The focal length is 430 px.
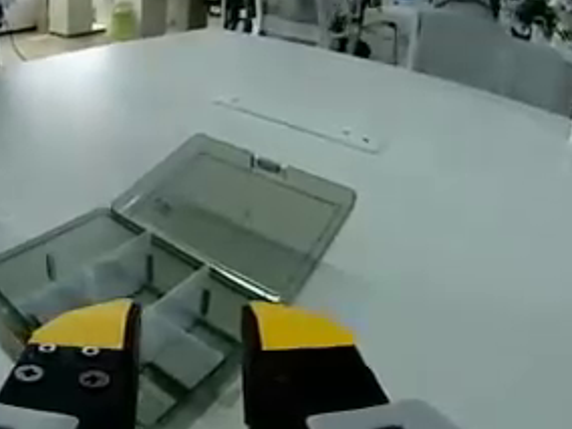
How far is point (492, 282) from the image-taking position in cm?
37.9

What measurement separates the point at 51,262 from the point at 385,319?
25.9cm

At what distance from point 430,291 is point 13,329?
329 mm

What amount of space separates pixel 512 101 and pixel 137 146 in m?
0.96

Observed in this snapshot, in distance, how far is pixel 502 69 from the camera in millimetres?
1024

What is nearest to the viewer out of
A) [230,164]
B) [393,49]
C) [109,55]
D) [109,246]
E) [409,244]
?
[109,246]

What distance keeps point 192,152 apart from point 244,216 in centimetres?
9.0

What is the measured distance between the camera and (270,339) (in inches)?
3.97

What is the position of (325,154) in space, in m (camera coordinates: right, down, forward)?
(0.054, -0.080, 0.577)

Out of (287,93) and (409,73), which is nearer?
(287,93)

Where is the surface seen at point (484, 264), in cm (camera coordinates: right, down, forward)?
(20.5, 6.1, 40.3)

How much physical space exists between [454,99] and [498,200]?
478 mm

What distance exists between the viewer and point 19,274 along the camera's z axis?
256 millimetres

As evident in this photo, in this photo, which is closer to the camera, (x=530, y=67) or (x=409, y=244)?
(x=409, y=244)

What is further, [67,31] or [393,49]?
[67,31]

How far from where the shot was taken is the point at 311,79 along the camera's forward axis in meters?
0.89

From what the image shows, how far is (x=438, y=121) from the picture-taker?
0.76m

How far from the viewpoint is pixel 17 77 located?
0.68 meters

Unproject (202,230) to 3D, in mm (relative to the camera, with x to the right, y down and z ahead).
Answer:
(-63, 13, 323)

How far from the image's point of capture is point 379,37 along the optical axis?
2577 mm

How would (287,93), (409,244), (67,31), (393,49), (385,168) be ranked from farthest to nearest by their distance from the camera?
(67,31) → (393,49) → (287,93) → (385,168) → (409,244)

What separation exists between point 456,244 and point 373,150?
0.23 meters

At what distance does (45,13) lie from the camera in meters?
3.90
